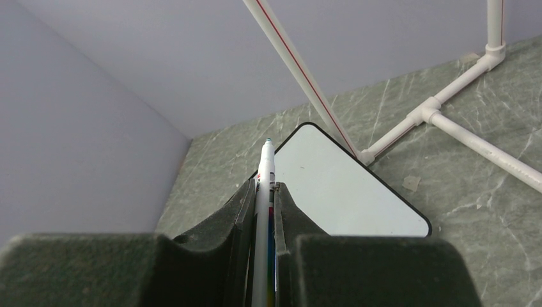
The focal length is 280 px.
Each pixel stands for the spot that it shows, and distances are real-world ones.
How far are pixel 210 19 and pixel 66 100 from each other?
0.50 metres

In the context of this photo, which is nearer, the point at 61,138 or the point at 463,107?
the point at 463,107

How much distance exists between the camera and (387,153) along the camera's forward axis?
63.3 cm

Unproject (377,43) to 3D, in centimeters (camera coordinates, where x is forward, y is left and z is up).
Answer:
(68.3, -25.1, 27.0)

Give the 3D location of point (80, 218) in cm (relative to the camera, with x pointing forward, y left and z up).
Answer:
(79.2, 56.5, -19.1)

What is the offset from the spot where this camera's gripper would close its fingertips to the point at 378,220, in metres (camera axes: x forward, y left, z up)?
(0.333, -0.184, -0.101)

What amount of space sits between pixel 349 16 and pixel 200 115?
0.63m

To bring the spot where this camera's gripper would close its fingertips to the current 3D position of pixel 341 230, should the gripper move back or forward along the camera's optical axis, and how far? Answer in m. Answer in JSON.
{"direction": "forward", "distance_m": 0.337}

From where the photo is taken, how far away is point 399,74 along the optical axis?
744 millimetres

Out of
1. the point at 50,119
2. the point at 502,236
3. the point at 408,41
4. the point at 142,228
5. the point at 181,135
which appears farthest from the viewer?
the point at 181,135

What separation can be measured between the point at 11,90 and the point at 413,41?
40.41 inches

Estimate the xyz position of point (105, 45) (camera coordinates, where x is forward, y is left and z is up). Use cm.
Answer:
(84.5, 52.4, 33.0)

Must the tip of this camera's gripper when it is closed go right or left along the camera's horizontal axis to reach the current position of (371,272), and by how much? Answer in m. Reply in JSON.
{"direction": "right", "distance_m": 0.016}

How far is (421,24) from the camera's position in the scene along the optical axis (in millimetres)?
626

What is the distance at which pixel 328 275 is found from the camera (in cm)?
3.1

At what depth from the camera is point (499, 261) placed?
1.386 feet

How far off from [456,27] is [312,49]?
33.0cm

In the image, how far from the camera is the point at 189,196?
944 mm

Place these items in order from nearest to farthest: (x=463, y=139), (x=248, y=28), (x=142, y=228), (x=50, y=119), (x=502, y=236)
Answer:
(x=502, y=236)
(x=463, y=139)
(x=248, y=28)
(x=50, y=119)
(x=142, y=228)

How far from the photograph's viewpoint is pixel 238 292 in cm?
8.2

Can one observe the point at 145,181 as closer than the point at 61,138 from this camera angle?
No

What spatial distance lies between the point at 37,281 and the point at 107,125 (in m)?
1.03

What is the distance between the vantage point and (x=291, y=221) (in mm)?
91

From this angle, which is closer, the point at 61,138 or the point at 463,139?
the point at 463,139

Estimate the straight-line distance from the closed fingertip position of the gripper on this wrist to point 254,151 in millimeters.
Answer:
749

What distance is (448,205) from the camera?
1.651ft

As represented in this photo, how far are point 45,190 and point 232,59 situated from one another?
61.9 cm
